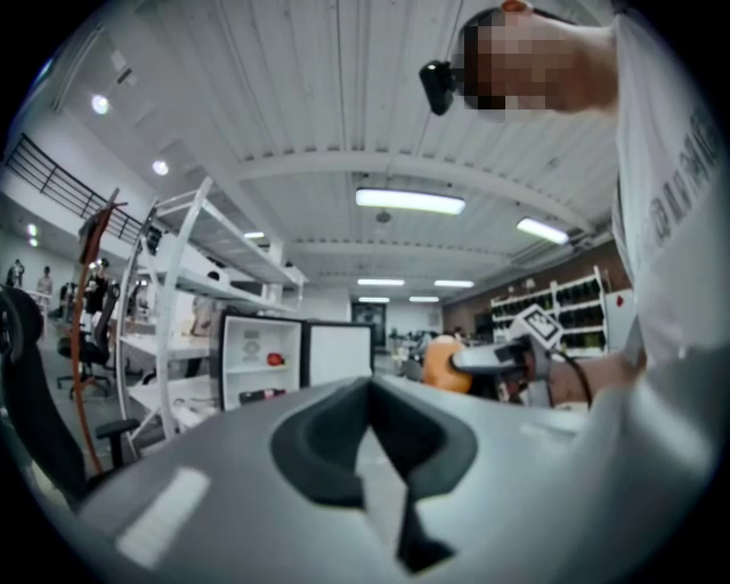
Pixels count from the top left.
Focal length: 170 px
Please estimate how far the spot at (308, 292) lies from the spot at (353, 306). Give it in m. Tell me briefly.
roughly 1.49 m

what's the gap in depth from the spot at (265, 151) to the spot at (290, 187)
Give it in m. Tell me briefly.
0.57 m, approximately.

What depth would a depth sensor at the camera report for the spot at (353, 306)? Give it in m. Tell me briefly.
5.31 m or so.

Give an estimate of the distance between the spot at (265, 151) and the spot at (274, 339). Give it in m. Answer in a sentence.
The distance is about 1.82 m.

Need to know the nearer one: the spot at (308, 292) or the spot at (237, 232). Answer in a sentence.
The spot at (237, 232) is closer to the camera.

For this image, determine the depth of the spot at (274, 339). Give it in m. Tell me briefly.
0.93 m, roughly.

